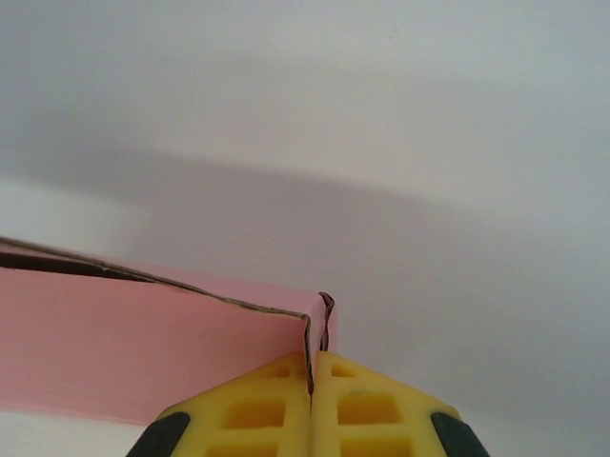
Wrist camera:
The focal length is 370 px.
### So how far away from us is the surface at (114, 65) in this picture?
288 mm

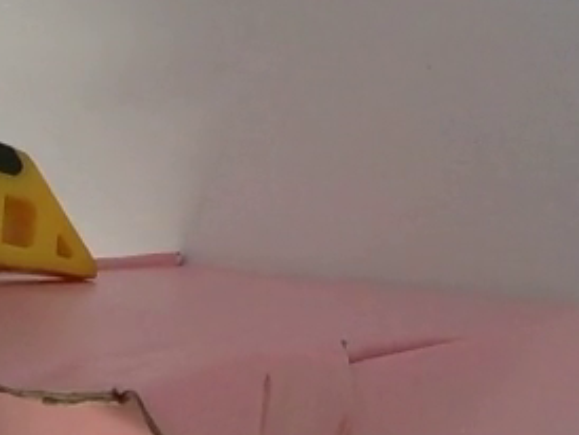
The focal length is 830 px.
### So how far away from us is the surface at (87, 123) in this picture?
295 mm

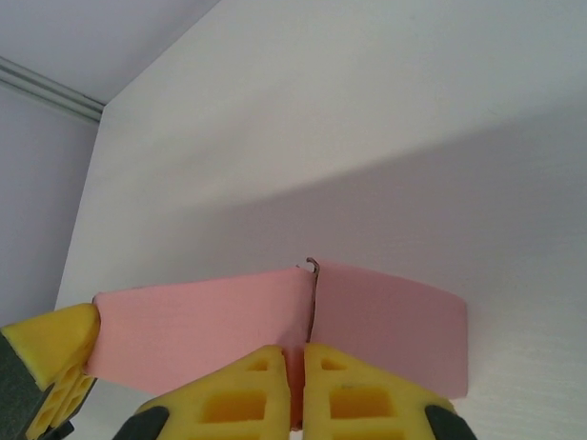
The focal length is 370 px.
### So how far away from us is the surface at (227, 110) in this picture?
347 mm

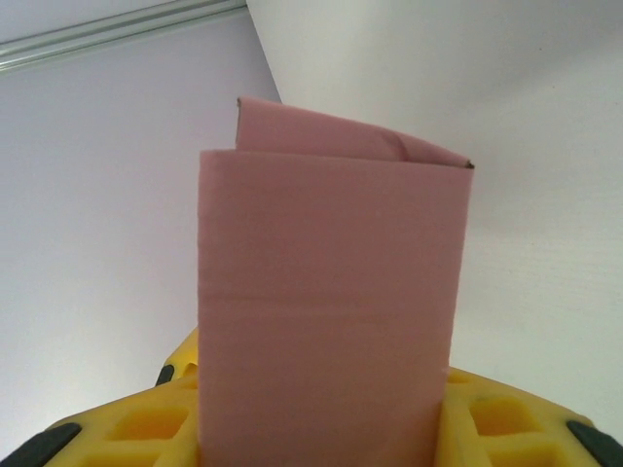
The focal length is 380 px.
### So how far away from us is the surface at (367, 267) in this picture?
61 mm

